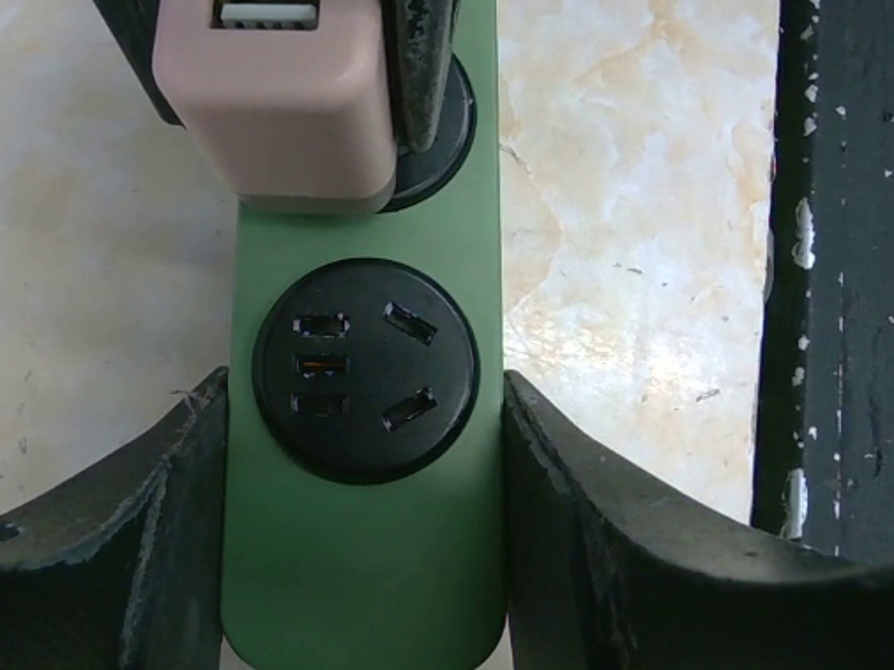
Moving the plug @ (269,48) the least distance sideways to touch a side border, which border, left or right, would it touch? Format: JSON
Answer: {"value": "left"}
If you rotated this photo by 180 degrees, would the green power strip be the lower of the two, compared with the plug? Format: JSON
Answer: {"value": "no"}
